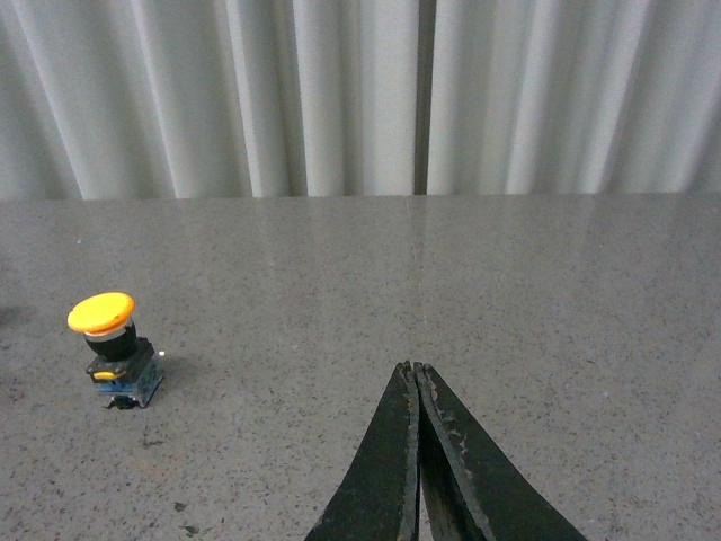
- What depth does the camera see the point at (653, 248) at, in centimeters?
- 52.1 centimeters.
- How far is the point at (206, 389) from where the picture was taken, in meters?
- 0.334 meters.
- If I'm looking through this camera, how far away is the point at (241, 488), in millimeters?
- 264 millimeters.
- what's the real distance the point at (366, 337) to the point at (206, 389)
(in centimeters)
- 13.4 centimeters.
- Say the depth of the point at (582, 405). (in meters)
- 0.316 meters.
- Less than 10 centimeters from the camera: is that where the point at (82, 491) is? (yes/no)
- No.
